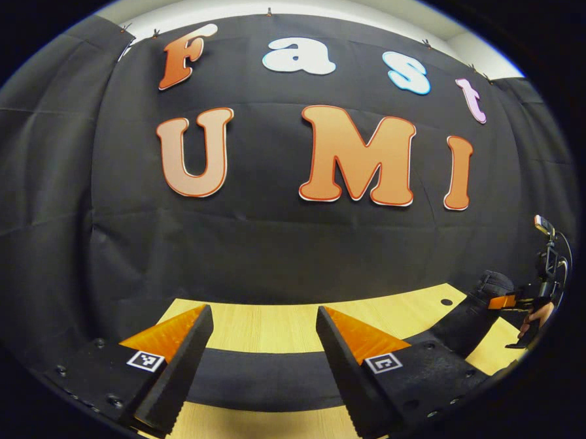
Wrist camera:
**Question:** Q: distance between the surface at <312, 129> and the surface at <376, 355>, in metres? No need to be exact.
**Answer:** I'd say 0.56 metres.

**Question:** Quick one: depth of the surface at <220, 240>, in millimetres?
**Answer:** I'd estimate 598 millimetres.

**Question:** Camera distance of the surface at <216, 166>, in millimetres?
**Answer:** Close to 551 millimetres.

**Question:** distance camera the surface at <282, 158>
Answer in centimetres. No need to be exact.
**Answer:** Its depth is about 53 centimetres.

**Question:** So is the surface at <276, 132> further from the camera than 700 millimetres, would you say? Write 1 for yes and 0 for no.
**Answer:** 0

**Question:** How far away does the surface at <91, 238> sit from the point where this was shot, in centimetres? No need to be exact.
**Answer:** Depth: 49 centimetres.

